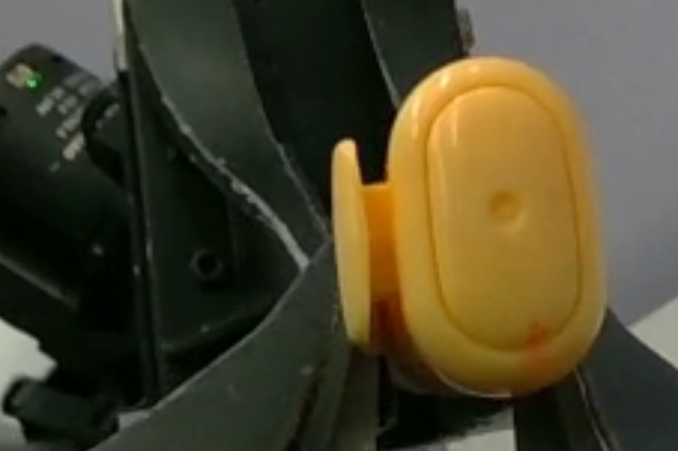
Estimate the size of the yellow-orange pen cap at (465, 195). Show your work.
Actual size ≈ 2.3 cm
Endpoints: (457, 61), (479, 395)
Size in pixels = sqrt((479 - 457)^2 + (395 - 61)^2) = 335 px
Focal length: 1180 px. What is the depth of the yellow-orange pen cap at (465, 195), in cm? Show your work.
Depth = focal length * actual size / size in pixels = 1180 * 2.3 / 335 = 8.1 cm
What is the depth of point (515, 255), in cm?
7.9
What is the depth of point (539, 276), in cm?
7.9
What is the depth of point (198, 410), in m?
0.09
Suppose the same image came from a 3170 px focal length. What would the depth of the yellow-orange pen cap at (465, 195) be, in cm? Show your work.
Depth = focal length * actual size / size in pixels = 3170 * 2.3 / 335 = 21.8 cm
